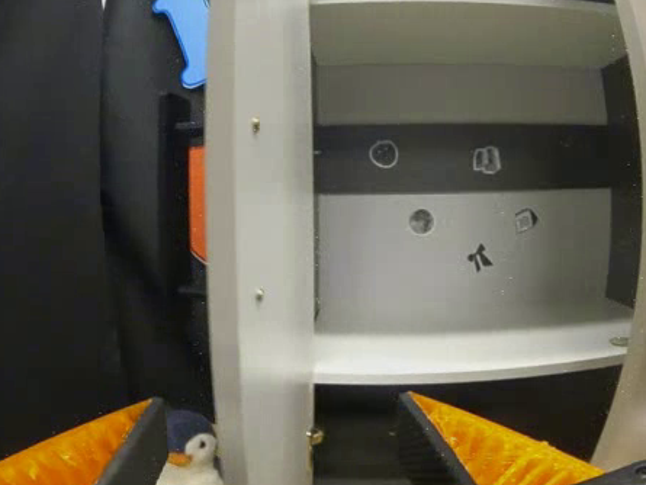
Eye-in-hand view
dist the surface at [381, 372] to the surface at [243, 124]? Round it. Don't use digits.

thirty-eight centimetres

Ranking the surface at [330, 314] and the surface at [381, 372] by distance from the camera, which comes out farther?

the surface at [330, 314]

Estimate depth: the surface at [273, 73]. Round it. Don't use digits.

twenty-seven centimetres

